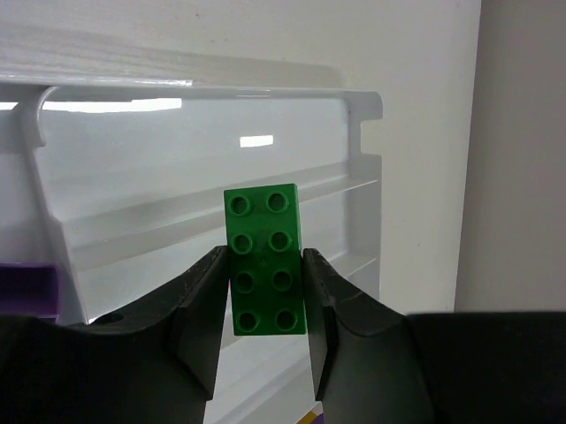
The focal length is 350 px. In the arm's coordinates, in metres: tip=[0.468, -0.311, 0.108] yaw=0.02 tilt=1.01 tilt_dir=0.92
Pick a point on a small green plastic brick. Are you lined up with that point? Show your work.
Small green plastic brick: at (263, 261)
Going straight down, the gripper lands at: (271, 254)
Gap right in the image ≈ -0.006 m
Gap up in the image ≈ -0.001 m
Image right, in the arm's axes = (cos(yaw), sin(yaw)) = (cos(0.02), sin(0.02)) = (1.000, 0.020)
Image up, in the arm's axes = (-sin(yaw), cos(yaw)) = (-0.020, 1.000)
Move = gap right * image right + gap up * image up = -0.006 * (1.000, 0.020) + (-0.001) * (-0.020, 1.000) = (-0.006, -0.001) m
New position = tip + move = (0.468, -0.311) + (-0.006, -0.001) = (0.462, -0.312) m
Length of the move = sqrt((-0.006)^2 + (-0.001)^2) = 0.006 m
Lined up (within 0.02 m)? 0.006 < 0.02, so yes
